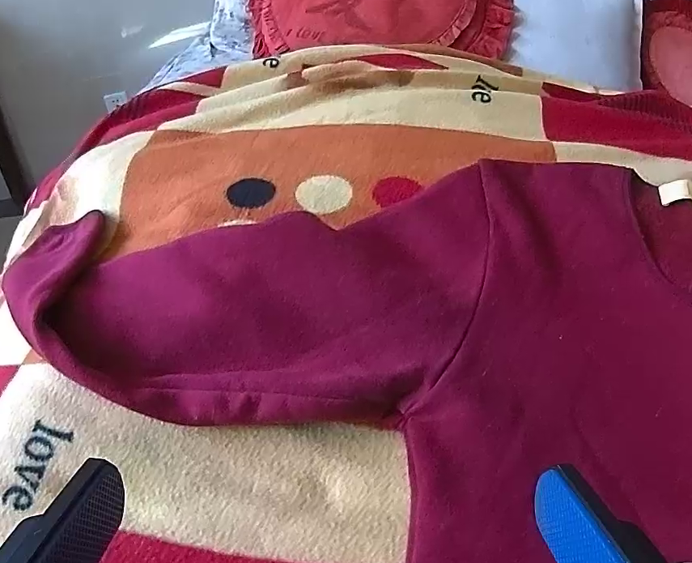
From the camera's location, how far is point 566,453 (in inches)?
8.62

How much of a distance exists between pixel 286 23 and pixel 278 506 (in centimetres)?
76.2

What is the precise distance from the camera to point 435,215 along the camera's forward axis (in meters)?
0.311

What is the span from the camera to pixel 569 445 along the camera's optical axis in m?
0.222

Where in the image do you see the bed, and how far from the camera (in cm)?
(206, 532), 20.4 cm

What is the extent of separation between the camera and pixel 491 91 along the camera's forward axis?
1.382 feet

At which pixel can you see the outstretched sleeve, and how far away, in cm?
(214, 322), 26.2 cm

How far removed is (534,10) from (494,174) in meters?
0.586

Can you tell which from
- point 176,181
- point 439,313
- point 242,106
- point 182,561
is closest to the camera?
point 182,561

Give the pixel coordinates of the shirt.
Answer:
(659,387)

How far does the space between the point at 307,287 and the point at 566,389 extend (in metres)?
0.152

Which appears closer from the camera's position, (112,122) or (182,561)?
(182,561)

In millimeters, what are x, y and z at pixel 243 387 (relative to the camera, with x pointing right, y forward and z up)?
(-51, 238, -52)

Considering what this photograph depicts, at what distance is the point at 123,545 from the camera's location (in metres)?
0.191

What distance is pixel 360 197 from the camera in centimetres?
34.0

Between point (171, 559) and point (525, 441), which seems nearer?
point (171, 559)

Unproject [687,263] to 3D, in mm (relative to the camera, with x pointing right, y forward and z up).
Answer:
(230, 280, 18)

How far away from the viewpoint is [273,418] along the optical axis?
231 millimetres

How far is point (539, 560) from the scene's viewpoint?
0.183m

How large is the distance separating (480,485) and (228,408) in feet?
0.410
